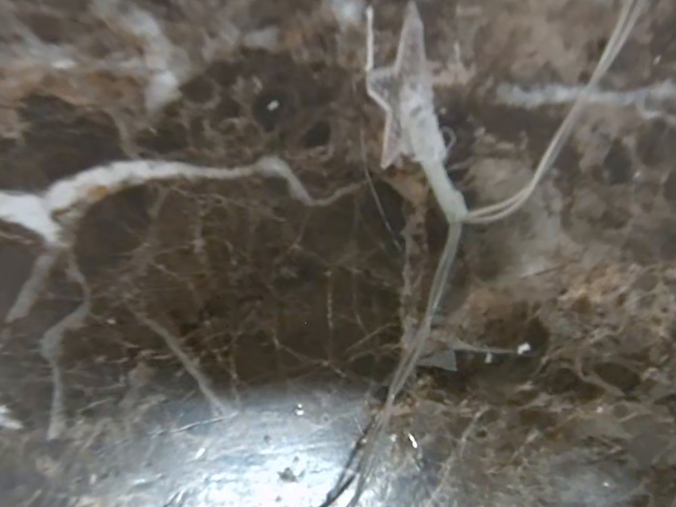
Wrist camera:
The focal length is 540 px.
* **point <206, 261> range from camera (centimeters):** 12.1
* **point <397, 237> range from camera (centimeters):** 13.0
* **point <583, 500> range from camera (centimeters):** 15.3
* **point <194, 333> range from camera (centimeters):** 12.2
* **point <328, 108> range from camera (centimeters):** 12.3
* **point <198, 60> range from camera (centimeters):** 11.5
